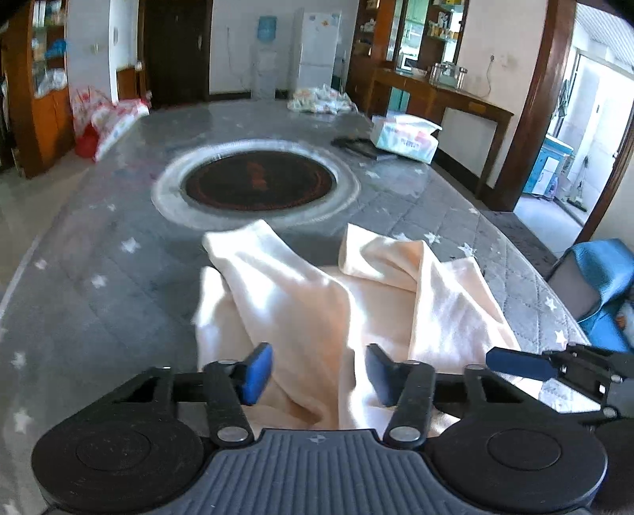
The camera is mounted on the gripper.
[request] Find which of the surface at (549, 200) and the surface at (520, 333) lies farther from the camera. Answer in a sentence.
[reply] It's the surface at (549, 200).
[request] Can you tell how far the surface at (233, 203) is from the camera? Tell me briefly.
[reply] 361 mm or so.
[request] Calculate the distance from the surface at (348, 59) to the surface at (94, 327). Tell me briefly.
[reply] Around 4585 mm.
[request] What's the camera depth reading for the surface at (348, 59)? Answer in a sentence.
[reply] I'd say 3397 mm.
